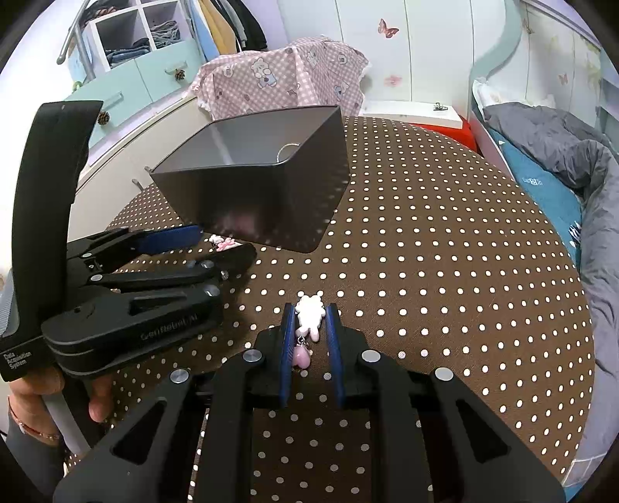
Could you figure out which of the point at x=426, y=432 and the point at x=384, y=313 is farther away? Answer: The point at x=384, y=313.
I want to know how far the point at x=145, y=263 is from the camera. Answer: About 7.5 inches.
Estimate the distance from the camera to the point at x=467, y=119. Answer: About 41.5 inches.
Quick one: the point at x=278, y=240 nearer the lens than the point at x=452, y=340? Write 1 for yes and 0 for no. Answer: 0
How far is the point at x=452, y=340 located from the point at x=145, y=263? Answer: About 9.8 inches.
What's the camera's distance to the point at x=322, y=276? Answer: About 5.7 inches.
